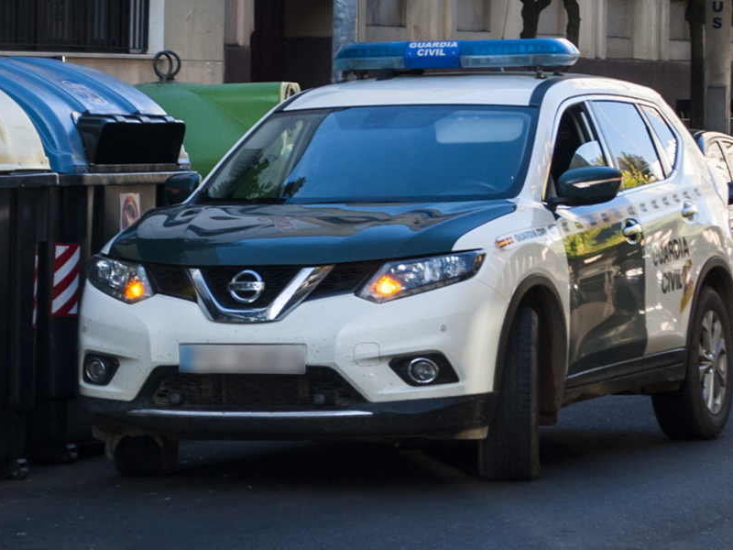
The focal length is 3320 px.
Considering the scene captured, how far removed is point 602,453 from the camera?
50.3 feet

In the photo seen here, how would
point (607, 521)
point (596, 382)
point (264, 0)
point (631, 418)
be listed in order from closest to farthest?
point (607, 521)
point (596, 382)
point (631, 418)
point (264, 0)

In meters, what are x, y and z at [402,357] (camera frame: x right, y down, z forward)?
(0.13, 0.30, 12.21)

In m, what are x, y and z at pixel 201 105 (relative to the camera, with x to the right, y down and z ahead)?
(-1.09, -1.11, 21.88)

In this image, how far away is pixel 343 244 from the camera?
1230 centimetres

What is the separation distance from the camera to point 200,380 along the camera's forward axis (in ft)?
41.1

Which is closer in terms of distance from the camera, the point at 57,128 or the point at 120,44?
the point at 57,128

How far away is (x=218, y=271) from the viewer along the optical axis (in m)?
12.5

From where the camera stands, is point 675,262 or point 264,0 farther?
point 264,0

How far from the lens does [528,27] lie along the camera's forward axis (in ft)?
116

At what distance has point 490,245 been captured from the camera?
41.2 feet

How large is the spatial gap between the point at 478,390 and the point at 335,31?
15336 millimetres

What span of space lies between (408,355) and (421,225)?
2.05ft

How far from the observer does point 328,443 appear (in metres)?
15.8

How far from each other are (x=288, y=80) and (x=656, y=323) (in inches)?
1163

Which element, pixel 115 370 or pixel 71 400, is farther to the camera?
pixel 71 400

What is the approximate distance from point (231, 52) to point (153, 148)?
22.8 m

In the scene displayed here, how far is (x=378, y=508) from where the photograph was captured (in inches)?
489

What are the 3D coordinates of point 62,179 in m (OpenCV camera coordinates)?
(-1.38, -0.43, 15.04)

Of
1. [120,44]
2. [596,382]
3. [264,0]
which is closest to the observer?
[596,382]

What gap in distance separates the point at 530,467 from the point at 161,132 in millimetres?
4252

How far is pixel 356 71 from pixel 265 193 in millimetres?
2266

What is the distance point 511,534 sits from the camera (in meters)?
11.5
